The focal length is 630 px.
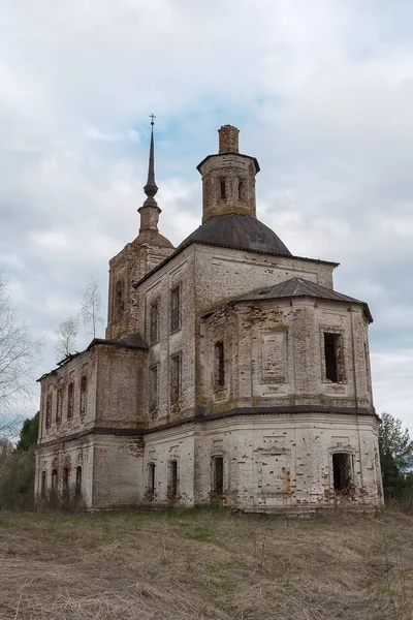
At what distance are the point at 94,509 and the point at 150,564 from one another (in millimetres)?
14628

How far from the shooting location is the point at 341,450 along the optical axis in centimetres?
1875

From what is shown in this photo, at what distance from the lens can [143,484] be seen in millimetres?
24047

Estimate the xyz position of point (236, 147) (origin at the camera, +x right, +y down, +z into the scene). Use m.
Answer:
(1.31, -7.02, 27.11)

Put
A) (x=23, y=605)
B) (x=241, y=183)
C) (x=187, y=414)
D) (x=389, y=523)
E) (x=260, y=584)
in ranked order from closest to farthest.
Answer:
1. (x=23, y=605)
2. (x=260, y=584)
3. (x=389, y=523)
4. (x=187, y=414)
5. (x=241, y=183)

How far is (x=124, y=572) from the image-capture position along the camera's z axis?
8.37 metres

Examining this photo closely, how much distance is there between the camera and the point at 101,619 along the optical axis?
5.95 m

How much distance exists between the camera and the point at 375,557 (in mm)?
11227

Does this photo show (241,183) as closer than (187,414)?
No

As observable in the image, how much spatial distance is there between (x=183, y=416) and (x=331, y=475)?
566cm

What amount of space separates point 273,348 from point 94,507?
9.27 metres

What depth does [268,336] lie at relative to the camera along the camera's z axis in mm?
19703

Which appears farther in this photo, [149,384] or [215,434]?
[149,384]

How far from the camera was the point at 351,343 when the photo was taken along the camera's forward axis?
20.1 metres

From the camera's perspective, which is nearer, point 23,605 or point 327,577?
point 23,605

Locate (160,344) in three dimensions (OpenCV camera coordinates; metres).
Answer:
(-1.78, 1.34, 24.38)

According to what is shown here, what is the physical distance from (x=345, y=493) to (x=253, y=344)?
5176mm

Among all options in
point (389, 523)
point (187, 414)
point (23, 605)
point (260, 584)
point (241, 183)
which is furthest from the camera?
point (241, 183)

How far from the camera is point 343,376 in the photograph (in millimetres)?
19703

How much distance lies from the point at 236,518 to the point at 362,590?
9484 mm

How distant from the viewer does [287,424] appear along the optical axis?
1875cm

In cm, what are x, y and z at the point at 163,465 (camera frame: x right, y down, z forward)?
(-154, 560, 2264)

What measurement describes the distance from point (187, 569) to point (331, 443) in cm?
1050
